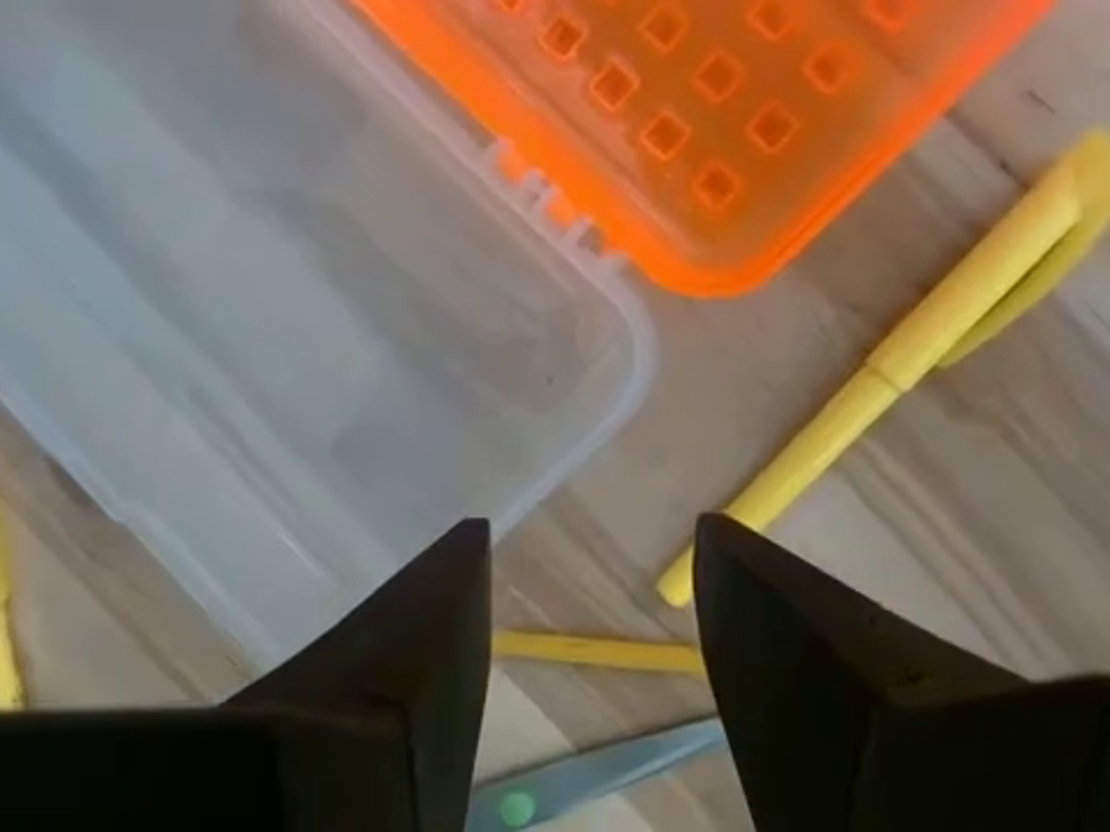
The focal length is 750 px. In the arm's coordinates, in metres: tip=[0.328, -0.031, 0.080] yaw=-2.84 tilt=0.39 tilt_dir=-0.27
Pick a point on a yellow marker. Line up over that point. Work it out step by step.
Yellow marker: pixel (1020, 262)
Where the gripper would land: (673, 442)
Offset right in the picture: about 0.072 m
Offset up in the picture: about 0.044 m
Picture right, in the arm's axes = (cos(yaw), sin(yaw)) = (cos(-2.84), sin(-2.84)) = (-0.955, -0.297)
Picture up, in the arm's axes = (-sin(yaw), cos(yaw)) = (0.297, -0.955)
Move = offset right * picture right + offset up * picture up = 0.072 * (-0.955, -0.297) + 0.044 * (0.297, -0.955) = (-0.056, -0.063) m
Goal = tip + move = (0.328, -0.031) + (-0.056, -0.063) = (0.272, -0.094) m
Length of the move = sqrt((-0.056)^2 + (-0.063)^2) = 0.084 m
Lined up before moving (within 0.02 m)? 0.084 >= 0.02, so no
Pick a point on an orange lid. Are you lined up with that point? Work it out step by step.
Orange lid: pixel (713, 116)
Where the gripper would land: (673, 442)
Offset right in the picture: about 0.008 m
Offset up in the picture: about 0.078 m
Picture right, in the arm's axes = (cos(yaw), sin(yaw)) = (cos(-2.84), sin(-2.84)) = (-0.955, -0.297)
Picture up, in the arm's axes = (-sin(yaw), cos(yaw)) = (0.297, -0.955)
Move = offset right * picture right + offset up * picture up = 0.008 * (-0.955, -0.297) + 0.078 * (0.297, -0.955) = (0.016, -0.077) m
Goal = tip + move = (0.328, -0.031) + (0.016, -0.077) = (0.344, -0.108) m
Length of the move = sqrt(0.016^2 + (-0.077)^2) = 0.079 m
Lined up (within 0.02 m)? 0.079 >= 0.02, so no
